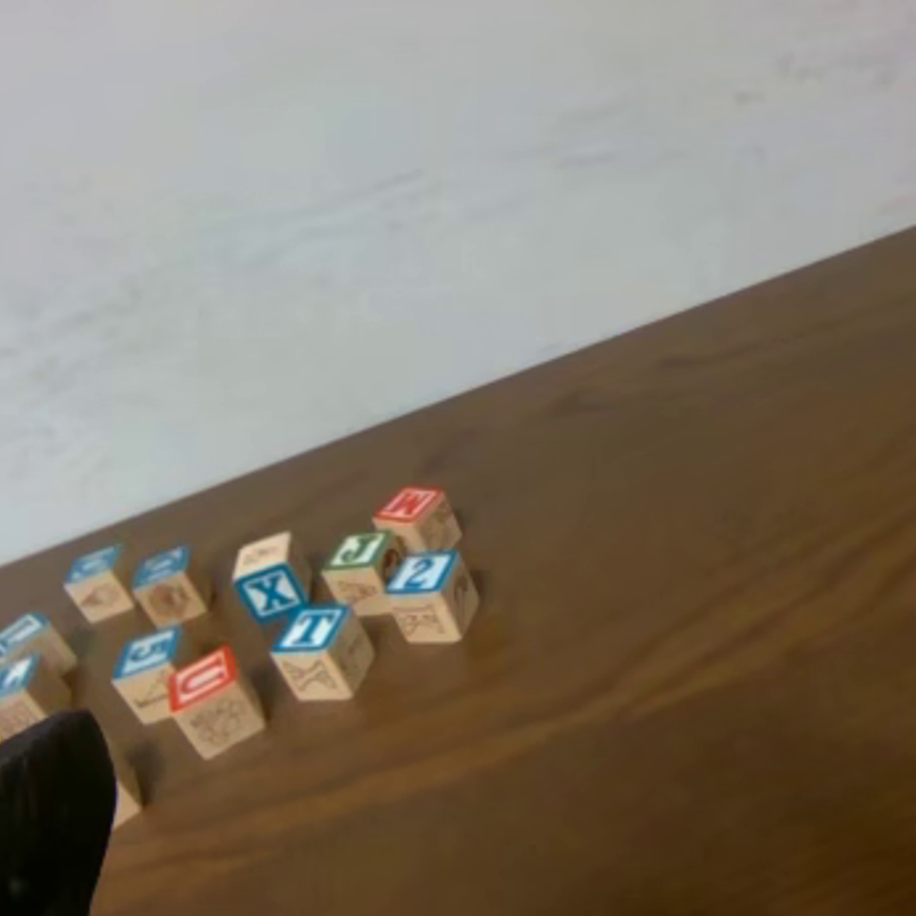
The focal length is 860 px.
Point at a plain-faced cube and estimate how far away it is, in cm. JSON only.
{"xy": [215, 714], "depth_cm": 36.6}
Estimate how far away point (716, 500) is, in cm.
41.7
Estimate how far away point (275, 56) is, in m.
0.507
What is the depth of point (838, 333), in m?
0.519
